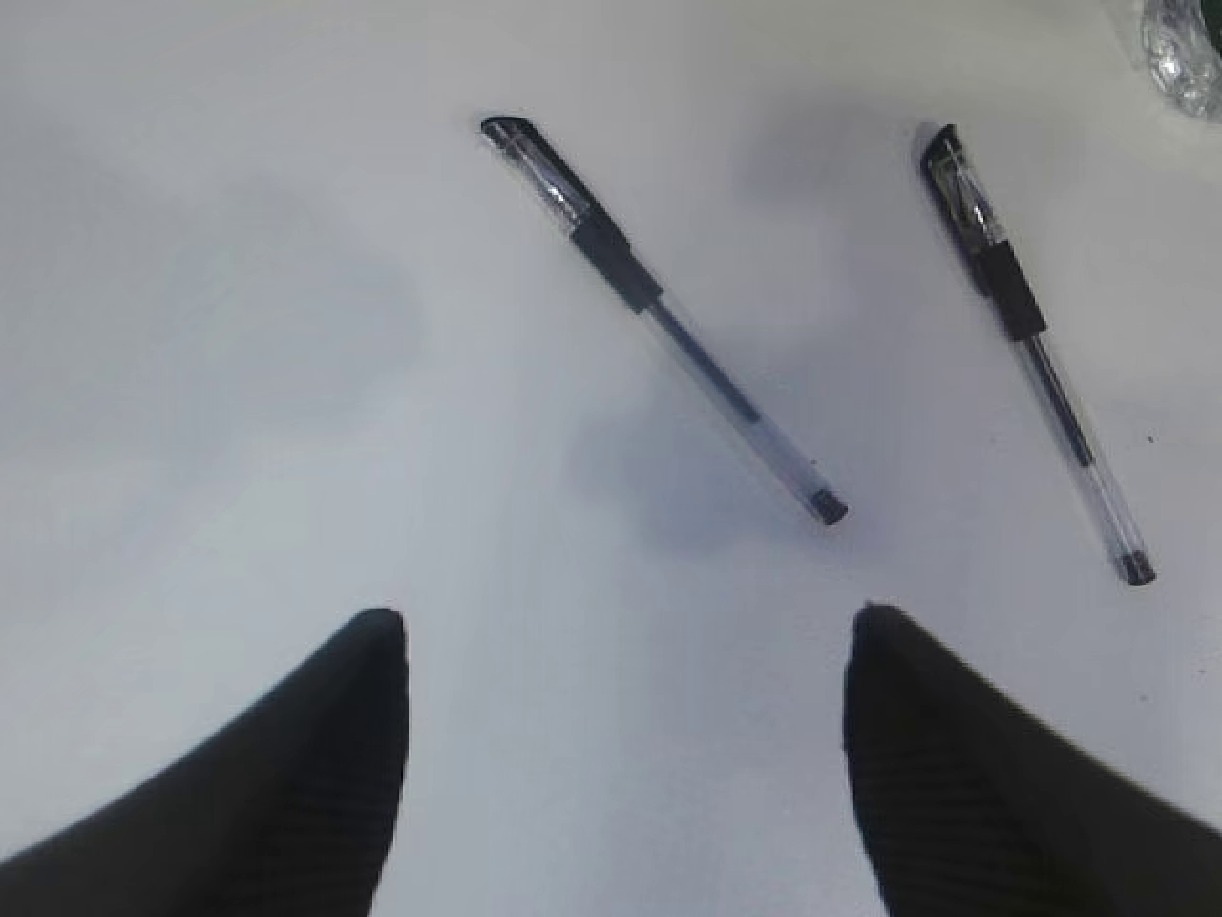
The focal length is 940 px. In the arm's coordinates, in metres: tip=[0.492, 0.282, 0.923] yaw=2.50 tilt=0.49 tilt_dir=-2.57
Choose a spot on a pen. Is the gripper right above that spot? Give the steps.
Pen: pixel (524, 148)
Going straight down, the gripper lands at: (527, 584)
Offset right in the image: about -0.003 m
Offset up in the image: about 0.121 m
Image right, in the arm's axes = (cos(yaw), sin(yaw)) = (cos(2.50), sin(2.50)) = (-0.801, 0.598)
Image up, in the arm's axes = (-sin(yaw), cos(yaw)) = (-0.598, -0.801)
Move = offset right * image right + offset up * image up = -0.003 * (-0.801, 0.598) + 0.121 * (-0.598, -0.801) = (-0.070, -0.099) m
New position = tip + move = (0.492, 0.282) + (-0.070, -0.099) = (0.422, 0.183) m
Length of the move = sqrt((-0.070)^2 + (-0.099)^2) = 0.121 m
Lined up (within 0.02 m)? 0.121 >= 0.02, so no
